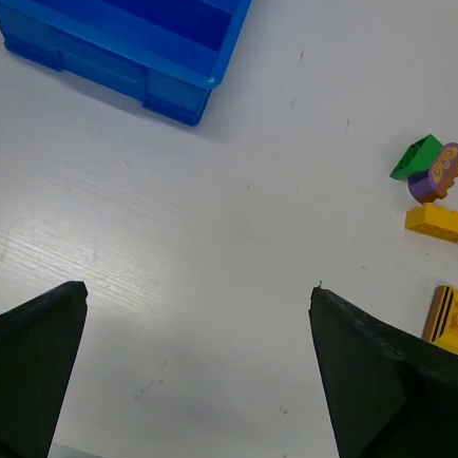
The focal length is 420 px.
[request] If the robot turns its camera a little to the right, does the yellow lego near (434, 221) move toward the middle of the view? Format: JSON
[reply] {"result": "yes"}
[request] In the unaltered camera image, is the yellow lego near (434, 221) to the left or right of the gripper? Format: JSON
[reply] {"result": "right"}
